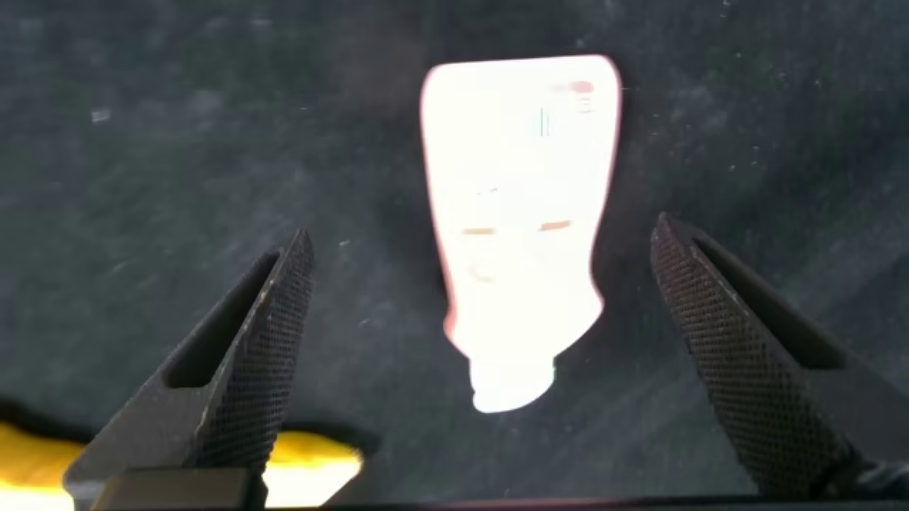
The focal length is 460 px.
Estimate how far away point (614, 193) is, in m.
0.157
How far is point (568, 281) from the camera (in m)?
0.141
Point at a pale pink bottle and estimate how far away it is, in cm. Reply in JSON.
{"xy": [519, 226], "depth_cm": 13.0}
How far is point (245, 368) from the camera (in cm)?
8.2
